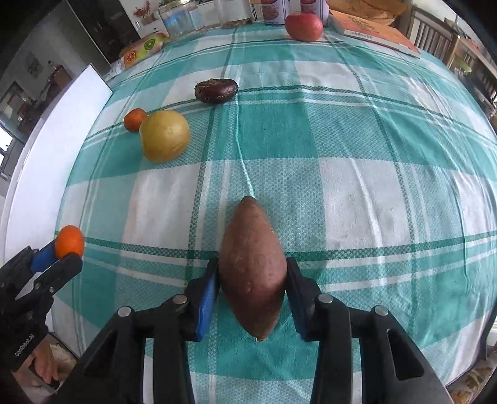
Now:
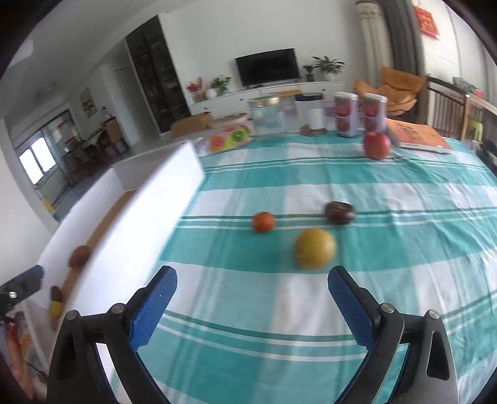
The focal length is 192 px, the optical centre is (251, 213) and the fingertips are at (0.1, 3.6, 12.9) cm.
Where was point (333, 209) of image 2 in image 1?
[201, 86]
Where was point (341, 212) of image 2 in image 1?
[211, 88]
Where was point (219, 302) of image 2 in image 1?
[93, 215]
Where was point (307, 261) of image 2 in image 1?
[152, 152]
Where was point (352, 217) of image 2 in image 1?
[230, 92]
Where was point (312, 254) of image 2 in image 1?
[147, 142]
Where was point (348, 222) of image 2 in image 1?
[228, 100]
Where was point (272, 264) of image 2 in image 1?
[135, 164]
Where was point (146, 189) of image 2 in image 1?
[46, 120]
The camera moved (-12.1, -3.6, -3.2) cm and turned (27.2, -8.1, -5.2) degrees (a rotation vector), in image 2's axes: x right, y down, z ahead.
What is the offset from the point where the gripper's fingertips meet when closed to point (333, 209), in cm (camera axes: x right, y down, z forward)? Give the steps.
Match in image 1: (201, 86)
Lens distortion: too large to triangulate
Depth ~ 23.8 cm
Right of the camera ~ 10.9 cm
Down from the camera ~ -0.6 cm
Offset = (right, down, depth) - fingertips = (10.9, -0.6, 23.8) - (0.1, 3.6, 12.9) = (10.8, -4.2, 10.9) cm
Between the fingers? no
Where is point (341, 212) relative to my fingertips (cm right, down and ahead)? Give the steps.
Match in image 1: (211, 88)
Lens distortion: too large to triangulate
Depth ~ 23.3 cm
Right of the camera ~ 11.8 cm
Down from the camera ~ -0.2 cm
Offset = (right, down, depth) - fingertips = (11.8, -0.2, 23.3) - (0.1, 3.6, 12.9) = (11.7, -3.8, 10.4) cm
Between the fingers? no
